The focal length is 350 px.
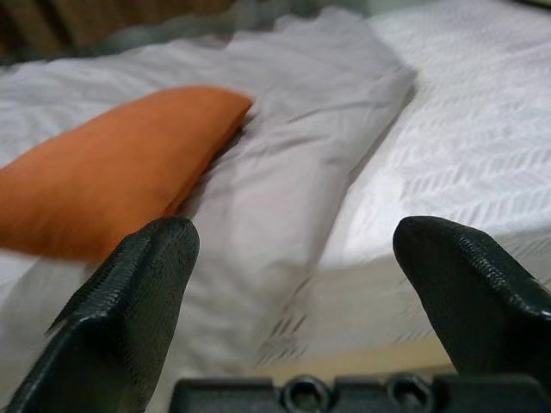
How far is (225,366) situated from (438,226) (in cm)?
38.4

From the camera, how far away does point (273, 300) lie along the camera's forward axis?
402mm

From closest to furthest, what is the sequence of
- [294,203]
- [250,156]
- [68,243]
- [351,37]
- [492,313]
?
1. [492,313]
2. [68,243]
3. [294,203]
4. [250,156]
5. [351,37]

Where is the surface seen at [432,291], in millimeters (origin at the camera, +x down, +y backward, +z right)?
(22, -87, 39)

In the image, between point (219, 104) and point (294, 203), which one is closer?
point (294, 203)

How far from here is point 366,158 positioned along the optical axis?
1.783 ft

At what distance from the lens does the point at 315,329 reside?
496 millimetres

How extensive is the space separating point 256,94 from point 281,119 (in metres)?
0.156

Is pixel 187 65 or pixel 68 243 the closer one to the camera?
pixel 68 243

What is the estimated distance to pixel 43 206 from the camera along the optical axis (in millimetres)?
309

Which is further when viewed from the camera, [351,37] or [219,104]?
[351,37]

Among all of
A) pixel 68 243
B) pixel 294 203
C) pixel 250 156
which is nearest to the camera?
pixel 68 243

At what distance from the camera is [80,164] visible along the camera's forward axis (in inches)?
13.64

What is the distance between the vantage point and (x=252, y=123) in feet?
2.229

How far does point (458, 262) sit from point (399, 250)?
3.2cm

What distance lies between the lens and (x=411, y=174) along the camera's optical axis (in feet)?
1.674

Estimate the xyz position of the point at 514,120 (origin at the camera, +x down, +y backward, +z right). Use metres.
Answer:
(-0.135, -0.564, 0.384)

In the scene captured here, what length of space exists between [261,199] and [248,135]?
23.6 centimetres

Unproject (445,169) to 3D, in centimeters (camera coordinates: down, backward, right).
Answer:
(-4.9, -50.6, 24.5)

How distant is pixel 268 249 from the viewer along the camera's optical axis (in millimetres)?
399

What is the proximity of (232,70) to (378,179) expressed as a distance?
1.857ft

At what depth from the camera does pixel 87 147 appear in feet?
1.225

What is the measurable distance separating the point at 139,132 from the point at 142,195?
0.373 feet
